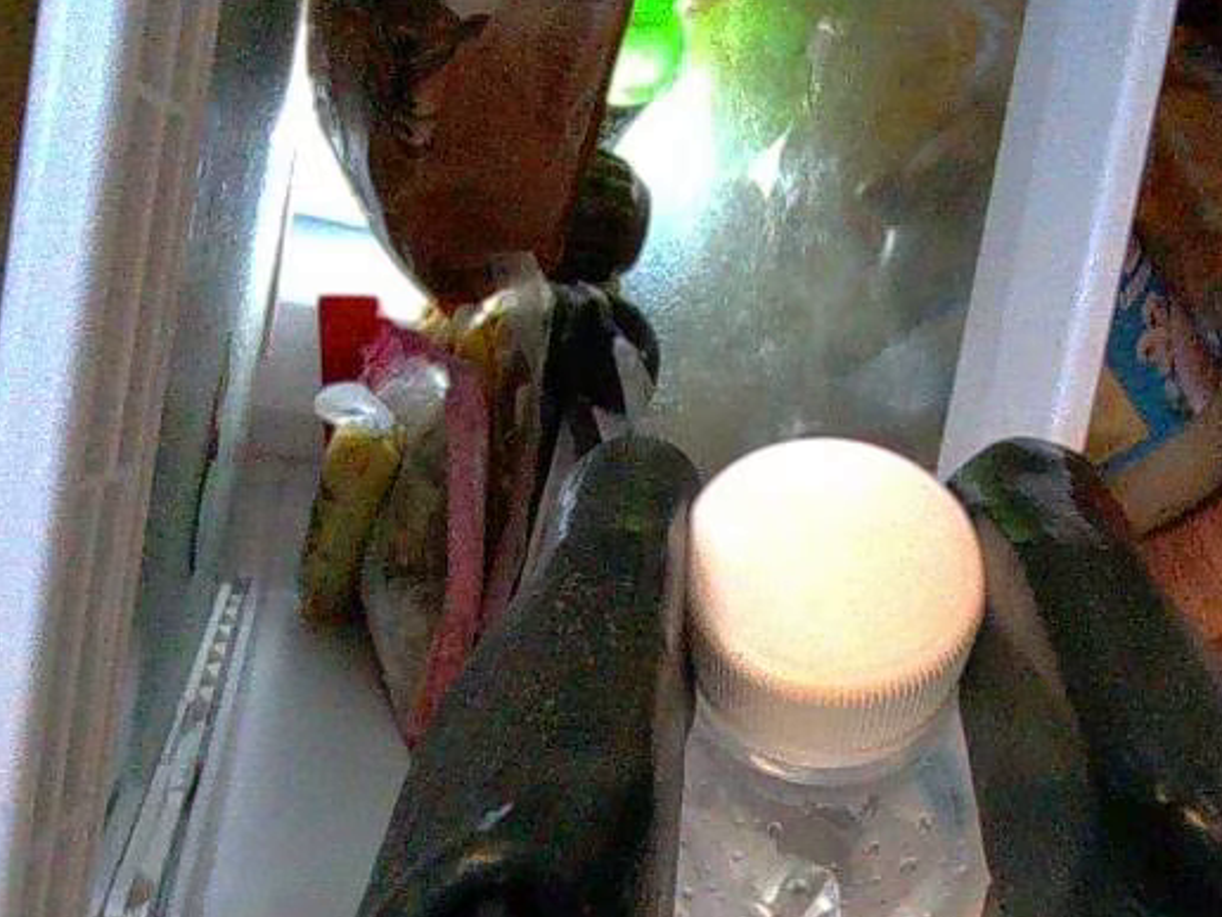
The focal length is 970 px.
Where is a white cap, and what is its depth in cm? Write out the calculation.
Location: (834, 555)
Edges: (835, 439), (835, 764)
Size in pixels = 764 - 439 = 325 px
True size ≈ 3.0 cm
Depth = focal length * true size / size in pixels = 970 * 3.0 / 325 = 9.0 cm
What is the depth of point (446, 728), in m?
0.063
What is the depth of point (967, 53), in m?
0.307
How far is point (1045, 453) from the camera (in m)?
0.093
